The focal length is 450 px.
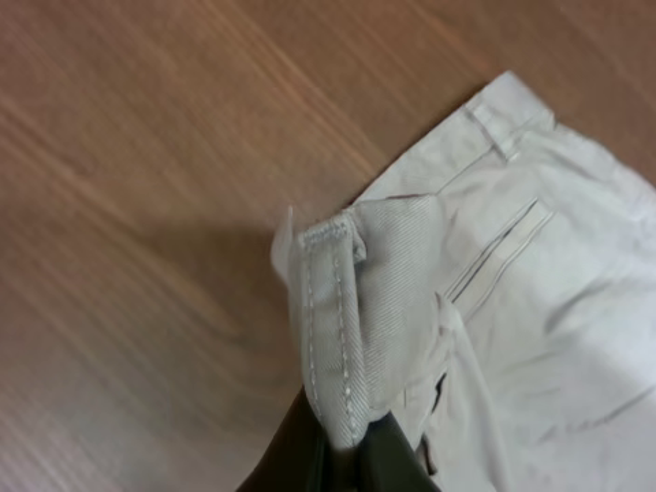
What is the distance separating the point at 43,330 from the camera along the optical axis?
0.935ft

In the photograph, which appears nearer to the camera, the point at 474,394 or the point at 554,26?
the point at 474,394

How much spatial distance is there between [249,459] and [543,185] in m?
0.299

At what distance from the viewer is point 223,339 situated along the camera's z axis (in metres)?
0.300

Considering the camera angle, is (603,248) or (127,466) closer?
(127,466)

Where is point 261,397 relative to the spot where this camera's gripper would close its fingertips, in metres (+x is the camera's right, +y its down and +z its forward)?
(-0.047, 0.068, 0.204)

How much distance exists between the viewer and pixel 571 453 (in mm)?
327

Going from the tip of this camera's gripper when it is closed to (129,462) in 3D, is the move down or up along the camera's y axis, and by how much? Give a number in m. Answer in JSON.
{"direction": "down", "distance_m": 0.103}

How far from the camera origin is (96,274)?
0.293 metres

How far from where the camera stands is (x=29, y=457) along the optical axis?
27.6 cm

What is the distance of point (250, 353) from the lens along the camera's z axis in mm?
302

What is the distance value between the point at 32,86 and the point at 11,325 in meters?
0.158

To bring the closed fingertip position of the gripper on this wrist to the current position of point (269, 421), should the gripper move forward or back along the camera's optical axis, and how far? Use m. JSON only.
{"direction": "forward", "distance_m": 0.203}

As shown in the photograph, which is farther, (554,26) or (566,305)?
(554,26)

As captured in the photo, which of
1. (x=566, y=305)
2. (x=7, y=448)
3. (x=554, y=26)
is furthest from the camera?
(x=554, y=26)

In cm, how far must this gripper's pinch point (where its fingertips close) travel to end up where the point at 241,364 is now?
21.8

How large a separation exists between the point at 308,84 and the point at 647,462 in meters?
0.392

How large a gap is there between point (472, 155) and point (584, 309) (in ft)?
0.495

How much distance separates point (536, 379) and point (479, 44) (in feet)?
0.880

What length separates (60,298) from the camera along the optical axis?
0.947 ft

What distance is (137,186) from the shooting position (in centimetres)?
30.3

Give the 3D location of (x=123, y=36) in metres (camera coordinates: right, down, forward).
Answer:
(-0.143, -0.147, 0.314)

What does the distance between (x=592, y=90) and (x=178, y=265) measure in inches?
14.25

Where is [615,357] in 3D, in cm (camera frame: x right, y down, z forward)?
(22.8, 8.8, 34.1)

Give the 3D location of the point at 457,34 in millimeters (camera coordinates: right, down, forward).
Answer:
(104, -170, 353)

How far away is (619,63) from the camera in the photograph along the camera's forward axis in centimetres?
37.5

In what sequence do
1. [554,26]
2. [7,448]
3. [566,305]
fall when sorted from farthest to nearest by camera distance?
[554,26] → [566,305] → [7,448]
